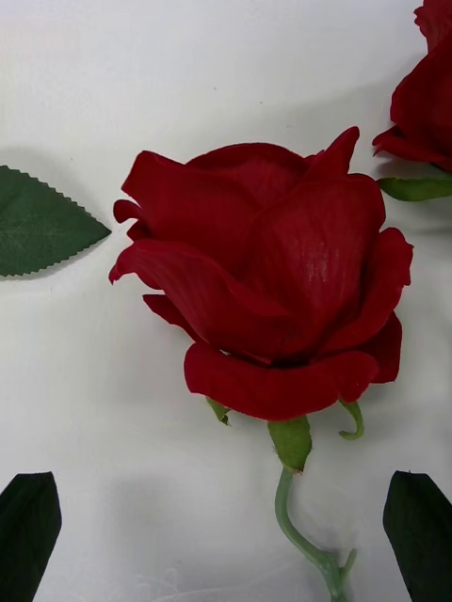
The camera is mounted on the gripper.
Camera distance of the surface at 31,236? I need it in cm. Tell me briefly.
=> About 14.7 cm.
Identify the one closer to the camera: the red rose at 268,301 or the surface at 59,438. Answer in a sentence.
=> The closer one is the red rose at 268,301.
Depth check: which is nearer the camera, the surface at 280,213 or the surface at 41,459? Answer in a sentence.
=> The nearer one is the surface at 280,213.
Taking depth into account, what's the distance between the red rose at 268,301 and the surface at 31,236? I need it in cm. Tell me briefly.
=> Roughly 11.0 cm in a straight line.
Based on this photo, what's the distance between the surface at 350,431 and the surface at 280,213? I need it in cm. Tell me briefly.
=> Close to 9.7 cm.
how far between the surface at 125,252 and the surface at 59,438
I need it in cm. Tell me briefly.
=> approx 9.5 cm
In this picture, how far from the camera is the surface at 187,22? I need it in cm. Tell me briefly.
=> About 16.1 cm.
